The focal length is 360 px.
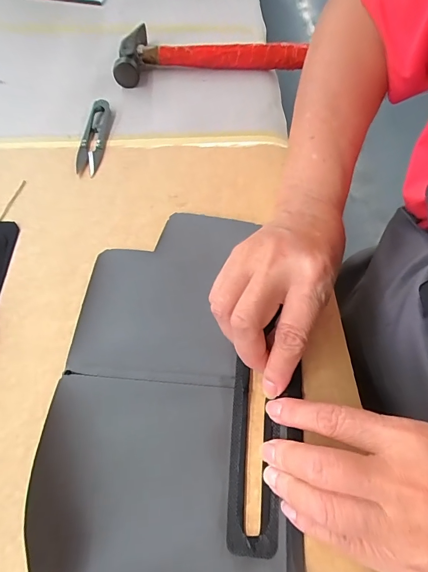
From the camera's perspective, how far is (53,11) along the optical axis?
0.484 m

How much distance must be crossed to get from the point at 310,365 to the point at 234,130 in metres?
0.257

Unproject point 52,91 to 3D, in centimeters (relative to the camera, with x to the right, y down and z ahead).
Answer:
(-19.6, -23.5, 43.0)

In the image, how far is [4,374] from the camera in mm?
249

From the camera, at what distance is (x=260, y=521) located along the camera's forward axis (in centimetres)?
21.1

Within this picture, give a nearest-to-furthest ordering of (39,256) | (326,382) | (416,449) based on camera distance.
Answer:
(416,449)
(326,382)
(39,256)

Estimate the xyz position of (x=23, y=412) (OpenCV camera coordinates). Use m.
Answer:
(-0.128, 0.085, 0.239)

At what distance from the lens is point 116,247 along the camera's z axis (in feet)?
0.988

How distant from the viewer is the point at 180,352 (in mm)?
259

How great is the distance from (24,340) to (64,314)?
0.033 meters

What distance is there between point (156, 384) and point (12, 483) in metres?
0.103

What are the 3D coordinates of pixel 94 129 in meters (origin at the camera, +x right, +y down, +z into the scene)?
(-0.124, -0.163, 0.370)

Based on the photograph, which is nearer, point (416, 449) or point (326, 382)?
point (416, 449)

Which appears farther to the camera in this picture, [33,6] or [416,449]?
[33,6]

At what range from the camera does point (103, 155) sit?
1.156ft

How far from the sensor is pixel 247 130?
0.377 m

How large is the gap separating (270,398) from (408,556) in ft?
0.345

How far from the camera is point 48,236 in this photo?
31.0cm

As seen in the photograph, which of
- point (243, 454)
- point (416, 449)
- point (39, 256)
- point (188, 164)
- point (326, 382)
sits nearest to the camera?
point (416, 449)

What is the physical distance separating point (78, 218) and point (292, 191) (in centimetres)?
18.9

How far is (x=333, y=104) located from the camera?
0.284m

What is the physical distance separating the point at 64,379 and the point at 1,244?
0.135m

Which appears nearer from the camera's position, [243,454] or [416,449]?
[416,449]
